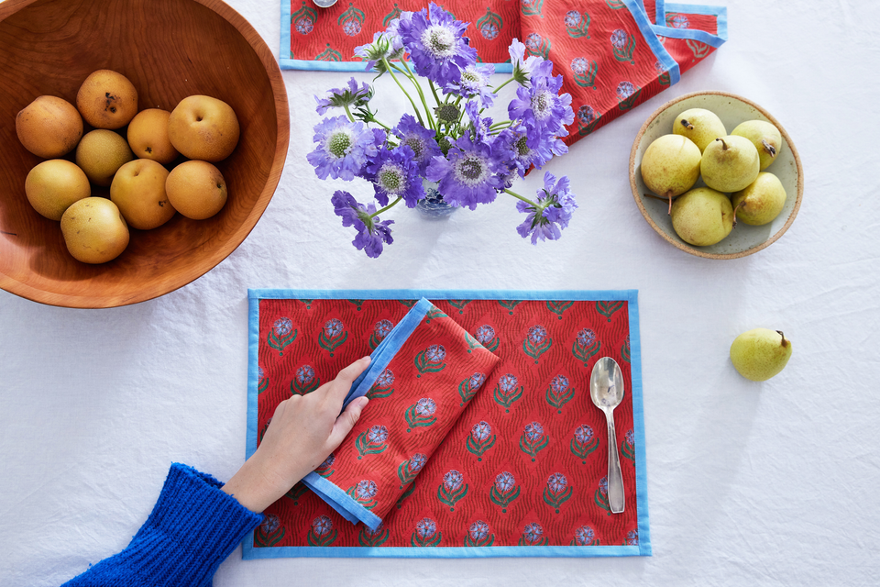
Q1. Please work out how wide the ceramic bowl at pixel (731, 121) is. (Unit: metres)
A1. 0.214 m

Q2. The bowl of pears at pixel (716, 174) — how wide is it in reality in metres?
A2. 0.209 m

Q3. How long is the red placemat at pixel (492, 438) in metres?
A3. 0.475 m

